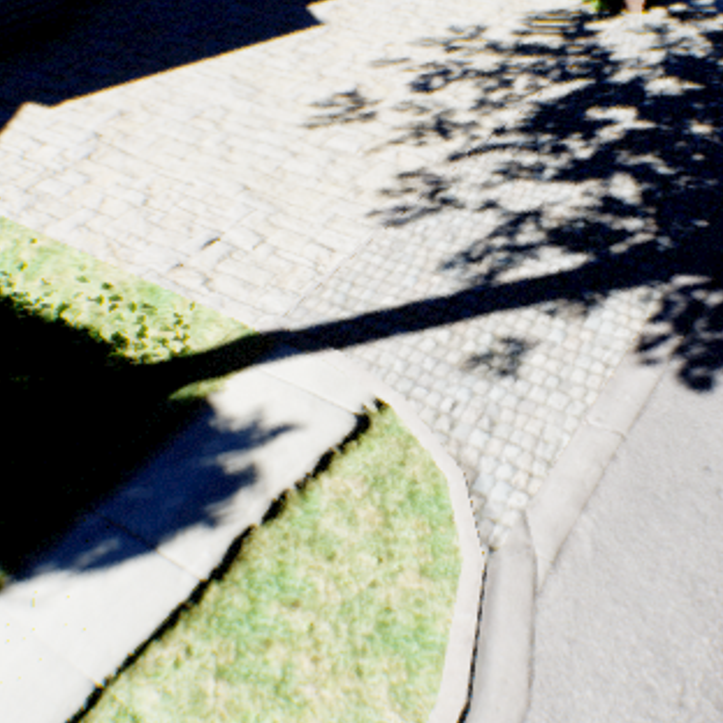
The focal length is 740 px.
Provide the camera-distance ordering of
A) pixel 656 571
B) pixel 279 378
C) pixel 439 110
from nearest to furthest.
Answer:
pixel 656 571 < pixel 279 378 < pixel 439 110

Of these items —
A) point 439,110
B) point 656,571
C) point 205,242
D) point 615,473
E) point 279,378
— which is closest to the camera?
point 656,571

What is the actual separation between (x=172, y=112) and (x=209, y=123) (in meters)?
0.75

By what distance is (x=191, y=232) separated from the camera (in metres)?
8.76

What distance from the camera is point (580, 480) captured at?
568 centimetres

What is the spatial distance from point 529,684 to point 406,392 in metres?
2.60

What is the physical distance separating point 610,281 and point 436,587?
3739mm

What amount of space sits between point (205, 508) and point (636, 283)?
4548 millimetres

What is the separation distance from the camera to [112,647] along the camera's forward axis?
524cm

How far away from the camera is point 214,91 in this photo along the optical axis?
11.5 meters

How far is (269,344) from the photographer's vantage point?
713cm

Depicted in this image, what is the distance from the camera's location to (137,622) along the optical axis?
5.33 m

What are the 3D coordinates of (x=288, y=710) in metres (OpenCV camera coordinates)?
(-0.40, 2.07, 4.77)

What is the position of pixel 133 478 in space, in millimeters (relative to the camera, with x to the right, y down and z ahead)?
(-1721, 874, 6197)

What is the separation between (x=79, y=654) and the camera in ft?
17.2

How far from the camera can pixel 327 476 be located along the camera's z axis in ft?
19.5

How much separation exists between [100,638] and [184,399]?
6.81 feet

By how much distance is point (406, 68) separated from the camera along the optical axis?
11.5 m

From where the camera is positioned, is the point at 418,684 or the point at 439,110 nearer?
the point at 418,684

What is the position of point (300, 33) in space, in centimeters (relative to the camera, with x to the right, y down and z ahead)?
(-104, -583, 1296)

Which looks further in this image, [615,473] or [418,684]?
[615,473]

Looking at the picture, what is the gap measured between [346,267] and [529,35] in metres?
6.90

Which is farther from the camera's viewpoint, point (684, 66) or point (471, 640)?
point (684, 66)
